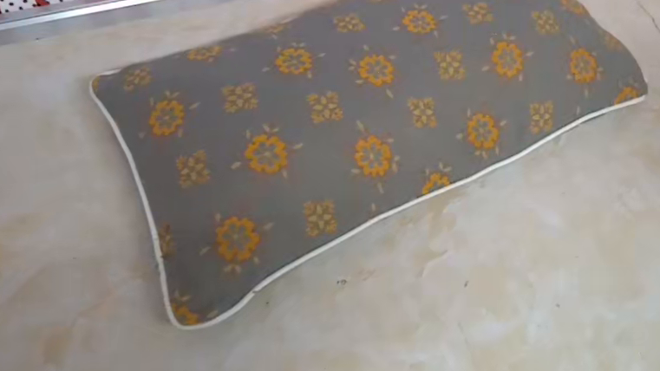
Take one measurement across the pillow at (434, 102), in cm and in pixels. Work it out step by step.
Real span ≈ 34.8 cm
Edge pixels: (143, 203), (617, 40)
Span in pixels = √((617 − 143)² + (203 − 40)²) = 501 px
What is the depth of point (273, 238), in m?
0.33
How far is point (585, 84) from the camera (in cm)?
42.5
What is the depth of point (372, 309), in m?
0.35
